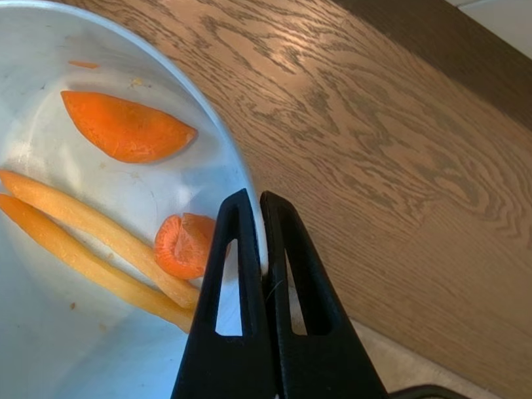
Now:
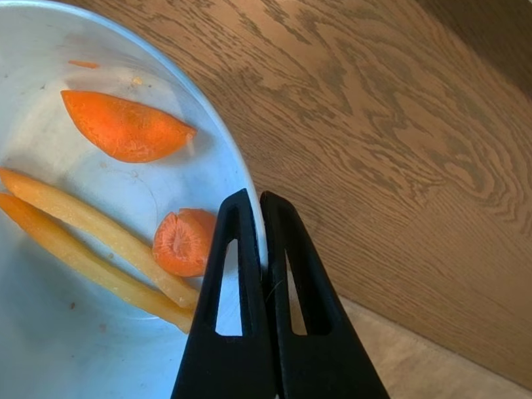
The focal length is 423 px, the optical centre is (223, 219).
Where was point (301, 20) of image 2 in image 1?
[284, 54]
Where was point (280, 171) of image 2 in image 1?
[278, 189]
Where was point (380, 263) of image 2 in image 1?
[386, 282]
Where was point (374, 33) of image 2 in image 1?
[350, 62]
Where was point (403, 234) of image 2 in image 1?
[406, 251]
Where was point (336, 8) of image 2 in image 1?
[314, 43]
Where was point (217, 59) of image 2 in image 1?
[216, 90]
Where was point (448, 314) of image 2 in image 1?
[468, 341]
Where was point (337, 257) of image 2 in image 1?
[342, 276]
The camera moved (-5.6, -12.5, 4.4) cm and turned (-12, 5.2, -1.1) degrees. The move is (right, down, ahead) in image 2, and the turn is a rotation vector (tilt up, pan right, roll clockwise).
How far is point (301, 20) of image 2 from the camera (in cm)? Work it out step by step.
Match in image 1: (284, 54)
Lens distortion: small
Without the rotation = (284, 54) rotated by (12, -5.2, 1.1) degrees = (254, -56)
Shift in y = -56 - 20 = -76 px
Pixels from centre = -56 - 219 = -275 px
Depth = (focal length · move down - pixels from centre · move ahead) / shift = (423 · (-12.5) - (-275) · 4.4) / (-76) = (-5287.5 - (-1210)) / (-76) = -4077.5 / (-76) = 53.7 cm
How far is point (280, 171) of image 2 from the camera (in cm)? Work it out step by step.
Match in image 1: (278, 189)
Lens distortion: small
Without the rotation = (278, 189) rotated by (12, -5.2, 1.1) degrees = (242, 99)
Shift in y = 99 - 171 = -72 px
Pixels from centre = 99 - 219 = -120 px
Depth = (focal length · move down - pixels from centre · move ahead) / shift = (423 · (-12.5) - (-120) · 4.4) / (-72) = (-5287.5 - (-528)) / (-72) = -4759.5 / (-72) = 66.1 cm
